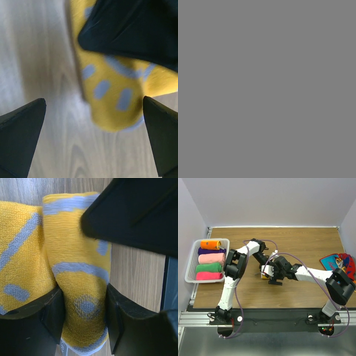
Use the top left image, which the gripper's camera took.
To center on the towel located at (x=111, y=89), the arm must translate right.
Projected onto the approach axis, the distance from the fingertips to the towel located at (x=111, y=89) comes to 1.0 cm.
